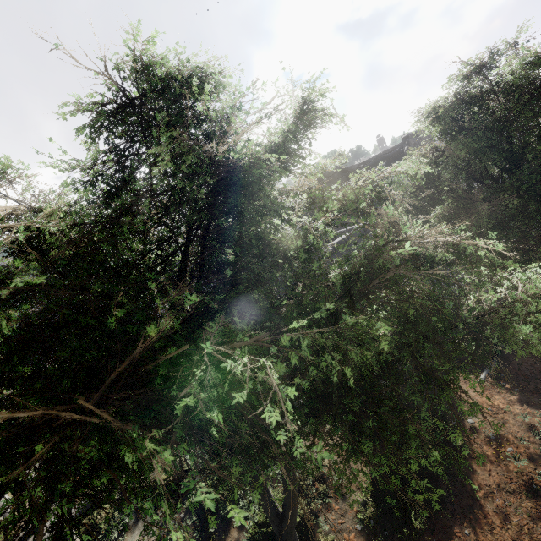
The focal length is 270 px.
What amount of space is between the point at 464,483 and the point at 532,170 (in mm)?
7221

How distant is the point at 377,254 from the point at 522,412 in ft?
26.2

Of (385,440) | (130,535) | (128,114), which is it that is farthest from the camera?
(130,535)

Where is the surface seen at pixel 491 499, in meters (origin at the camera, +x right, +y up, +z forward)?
(4.68, -4.84, 5.73)

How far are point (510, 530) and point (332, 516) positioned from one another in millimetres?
3413

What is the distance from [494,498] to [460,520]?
2.97ft

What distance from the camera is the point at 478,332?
131 inches

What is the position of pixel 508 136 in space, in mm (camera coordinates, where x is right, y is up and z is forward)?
(5869, 3305, 6672)

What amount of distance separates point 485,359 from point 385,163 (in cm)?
1904

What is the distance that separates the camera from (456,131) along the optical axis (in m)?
7.94

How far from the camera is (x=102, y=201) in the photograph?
3465 millimetres

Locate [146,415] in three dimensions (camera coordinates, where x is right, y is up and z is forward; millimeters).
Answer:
(-565, -662, 1234)

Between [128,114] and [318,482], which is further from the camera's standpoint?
[318,482]

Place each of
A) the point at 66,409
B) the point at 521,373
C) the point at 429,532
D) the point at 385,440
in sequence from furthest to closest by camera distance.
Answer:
the point at 521,373 → the point at 429,532 → the point at 385,440 → the point at 66,409

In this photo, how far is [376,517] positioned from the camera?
5734 millimetres

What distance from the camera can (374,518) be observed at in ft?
19.7

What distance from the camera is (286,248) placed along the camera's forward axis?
510 cm

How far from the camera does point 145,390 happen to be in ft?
4.65

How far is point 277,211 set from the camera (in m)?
3.86

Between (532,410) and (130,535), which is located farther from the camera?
(130,535)

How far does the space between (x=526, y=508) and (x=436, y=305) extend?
608 cm

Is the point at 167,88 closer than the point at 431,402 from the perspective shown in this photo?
Yes

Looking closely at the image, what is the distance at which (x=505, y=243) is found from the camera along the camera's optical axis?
5.71 metres
